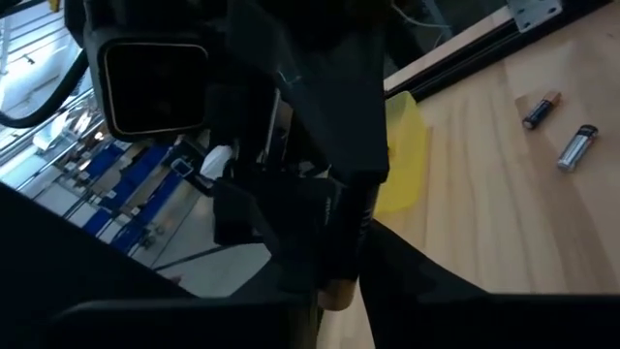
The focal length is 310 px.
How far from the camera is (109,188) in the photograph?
14.682 ft

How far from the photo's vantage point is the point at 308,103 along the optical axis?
78mm

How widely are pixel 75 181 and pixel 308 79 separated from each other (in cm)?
528.7

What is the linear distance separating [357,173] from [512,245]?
269 millimetres

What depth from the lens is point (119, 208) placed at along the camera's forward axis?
4.443 m

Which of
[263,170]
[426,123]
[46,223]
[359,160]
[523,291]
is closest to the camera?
[359,160]

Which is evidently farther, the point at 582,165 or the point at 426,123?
the point at 426,123

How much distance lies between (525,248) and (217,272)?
2.815m

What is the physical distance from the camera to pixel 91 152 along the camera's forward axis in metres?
4.495

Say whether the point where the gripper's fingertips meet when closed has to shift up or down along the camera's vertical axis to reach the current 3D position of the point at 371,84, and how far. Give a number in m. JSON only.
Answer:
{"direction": "up", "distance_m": 0.044}

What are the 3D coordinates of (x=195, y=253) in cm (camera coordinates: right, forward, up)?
(-131.6, 352.5, -85.6)

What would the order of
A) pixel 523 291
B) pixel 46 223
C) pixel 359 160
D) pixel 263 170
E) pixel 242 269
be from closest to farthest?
1. pixel 359 160
2. pixel 263 170
3. pixel 523 291
4. pixel 46 223
5. pixel 242 269

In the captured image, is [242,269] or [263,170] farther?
[242,269]

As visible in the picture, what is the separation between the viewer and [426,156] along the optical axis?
0.441 metres

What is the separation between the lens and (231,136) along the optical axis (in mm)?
161

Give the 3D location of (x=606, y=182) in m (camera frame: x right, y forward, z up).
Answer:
(0.242, 0.255, -0.004)

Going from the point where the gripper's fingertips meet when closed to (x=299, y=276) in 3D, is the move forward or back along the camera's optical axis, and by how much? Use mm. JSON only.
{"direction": "back", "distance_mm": 45}

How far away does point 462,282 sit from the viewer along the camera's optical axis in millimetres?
64

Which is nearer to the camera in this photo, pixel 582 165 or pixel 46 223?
pixel 582 165

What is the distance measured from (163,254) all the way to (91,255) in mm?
3668

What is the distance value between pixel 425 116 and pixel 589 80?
0.208m

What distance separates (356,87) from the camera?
8.3 cm

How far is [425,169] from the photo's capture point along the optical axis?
0.423 metres

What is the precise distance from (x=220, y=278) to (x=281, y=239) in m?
2.764

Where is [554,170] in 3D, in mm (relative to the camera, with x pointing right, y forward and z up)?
(229, 293, 7)

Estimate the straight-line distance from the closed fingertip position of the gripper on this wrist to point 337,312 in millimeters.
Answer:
288

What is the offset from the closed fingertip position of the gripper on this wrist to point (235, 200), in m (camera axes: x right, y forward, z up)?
(-0.044, 0.030, 0.009)
